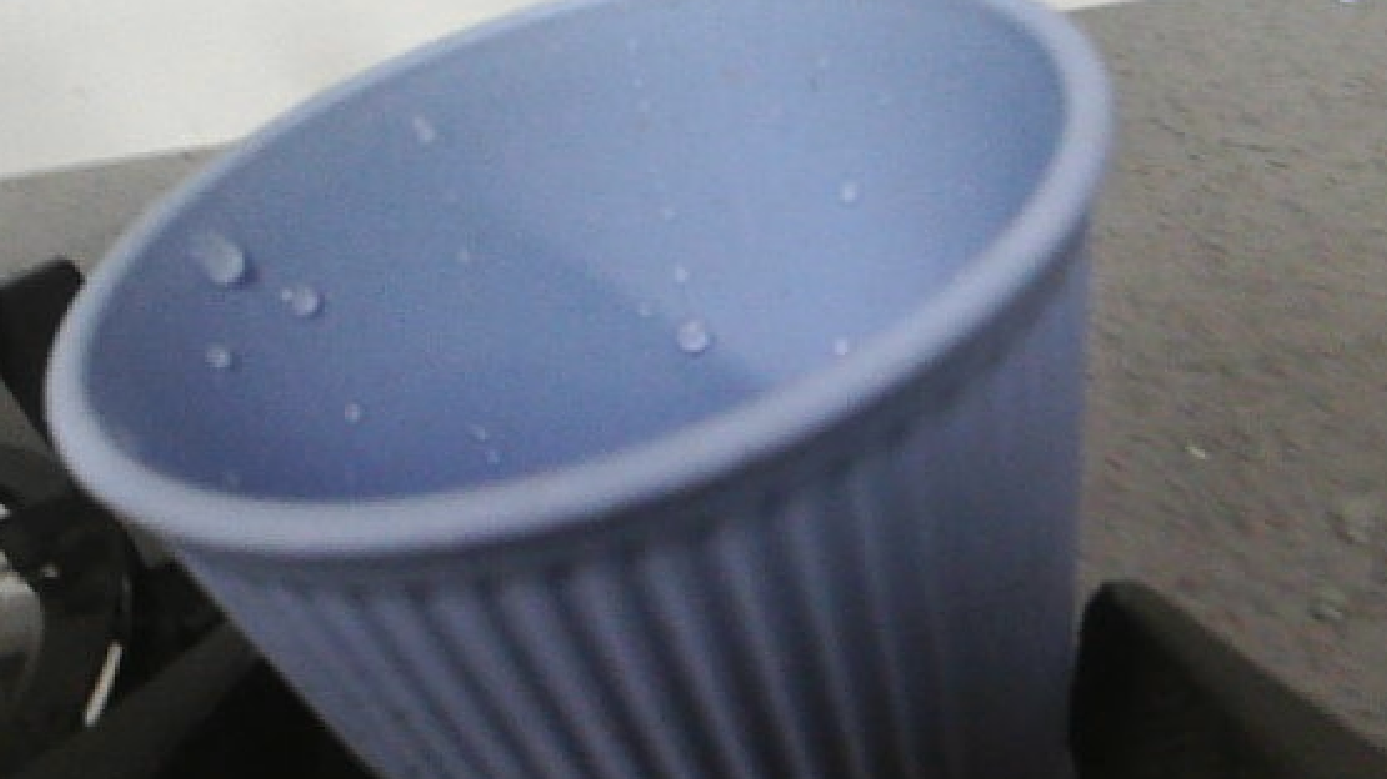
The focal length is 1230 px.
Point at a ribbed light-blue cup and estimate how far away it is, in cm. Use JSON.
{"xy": [596, 390], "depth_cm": 12.2}
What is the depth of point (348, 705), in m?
0.072
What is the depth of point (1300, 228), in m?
0.265
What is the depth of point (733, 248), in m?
0.117
